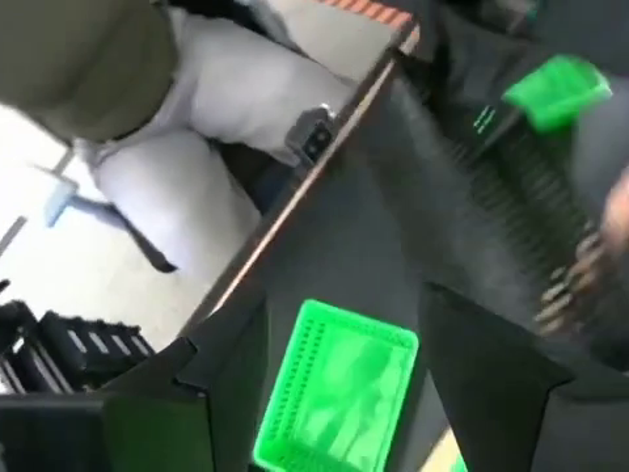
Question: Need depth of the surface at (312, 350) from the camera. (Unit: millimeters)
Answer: 447 millimeters

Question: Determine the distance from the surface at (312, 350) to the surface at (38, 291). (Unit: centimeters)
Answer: 166.4 centimeters

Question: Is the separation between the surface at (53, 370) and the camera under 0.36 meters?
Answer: no

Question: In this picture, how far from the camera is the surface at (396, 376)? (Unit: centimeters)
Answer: 41.8 centimeters

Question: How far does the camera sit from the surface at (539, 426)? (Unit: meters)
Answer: 0.063 meters

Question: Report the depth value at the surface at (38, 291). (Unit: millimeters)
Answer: 1694 millimeters

